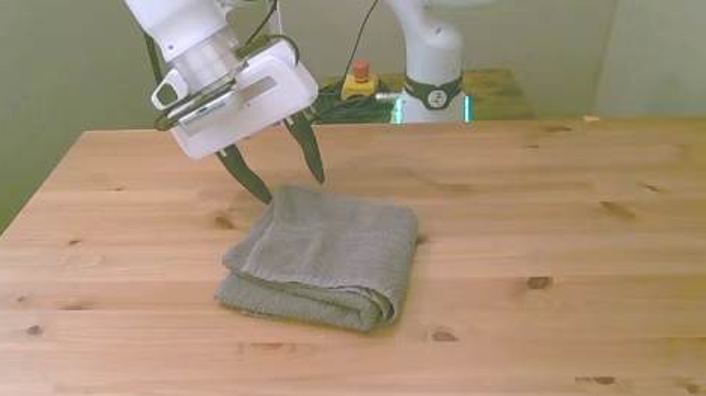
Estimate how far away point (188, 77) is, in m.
0.689
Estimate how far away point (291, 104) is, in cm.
70.3
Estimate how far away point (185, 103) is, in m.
0.725
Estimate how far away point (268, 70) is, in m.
0.688
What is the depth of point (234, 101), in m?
0.723
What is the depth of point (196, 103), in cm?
72.7
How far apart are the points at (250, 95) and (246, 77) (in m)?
0.024
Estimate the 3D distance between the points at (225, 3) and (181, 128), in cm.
16.8
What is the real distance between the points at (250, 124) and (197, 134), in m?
0.077
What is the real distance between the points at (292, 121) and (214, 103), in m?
0.100
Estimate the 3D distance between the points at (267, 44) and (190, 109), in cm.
13.2
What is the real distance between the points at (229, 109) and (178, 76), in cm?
7.2
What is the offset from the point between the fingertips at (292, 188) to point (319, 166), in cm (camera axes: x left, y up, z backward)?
-3.7, 3.0, 2.2
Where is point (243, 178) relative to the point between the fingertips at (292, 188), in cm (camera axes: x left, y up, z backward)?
6.5, 1.4, 0.2
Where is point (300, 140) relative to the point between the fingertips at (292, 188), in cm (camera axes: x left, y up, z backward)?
-1.4, 6.1, 5.2
